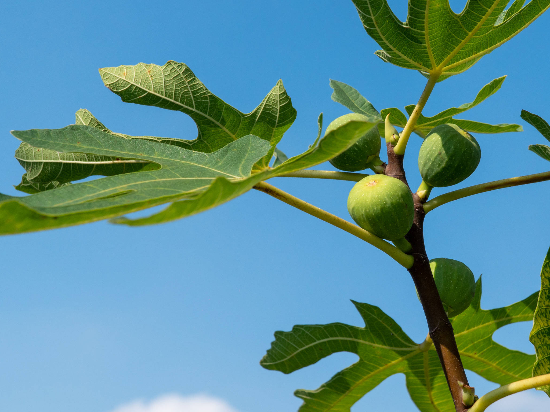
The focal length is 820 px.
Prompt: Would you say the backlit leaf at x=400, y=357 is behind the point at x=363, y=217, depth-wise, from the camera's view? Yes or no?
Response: Yes.

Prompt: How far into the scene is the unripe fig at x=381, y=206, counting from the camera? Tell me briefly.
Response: About 0.437 m from the camera.

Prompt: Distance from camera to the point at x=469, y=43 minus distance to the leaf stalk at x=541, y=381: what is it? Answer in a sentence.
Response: It's 0.077 m farther away.

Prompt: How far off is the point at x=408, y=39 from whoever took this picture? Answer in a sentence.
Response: It's roughly 0.483 m from the lens.

